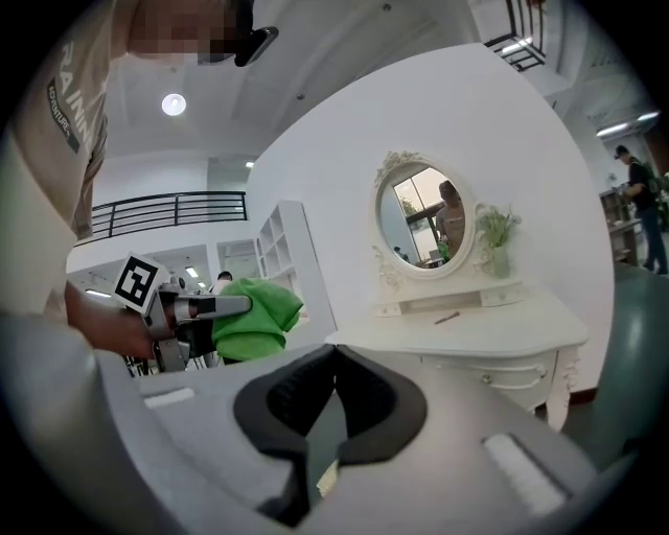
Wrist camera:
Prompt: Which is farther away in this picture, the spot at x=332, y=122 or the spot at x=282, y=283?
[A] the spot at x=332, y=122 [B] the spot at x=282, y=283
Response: B

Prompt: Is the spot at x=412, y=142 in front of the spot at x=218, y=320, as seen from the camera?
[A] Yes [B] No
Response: B

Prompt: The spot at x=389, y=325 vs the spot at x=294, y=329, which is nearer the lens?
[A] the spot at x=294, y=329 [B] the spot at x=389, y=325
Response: B

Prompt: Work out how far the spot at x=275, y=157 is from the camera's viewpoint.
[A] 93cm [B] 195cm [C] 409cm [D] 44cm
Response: B

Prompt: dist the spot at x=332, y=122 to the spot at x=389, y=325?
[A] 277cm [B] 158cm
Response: B

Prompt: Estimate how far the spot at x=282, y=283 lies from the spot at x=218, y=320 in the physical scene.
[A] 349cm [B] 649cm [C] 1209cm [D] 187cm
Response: D

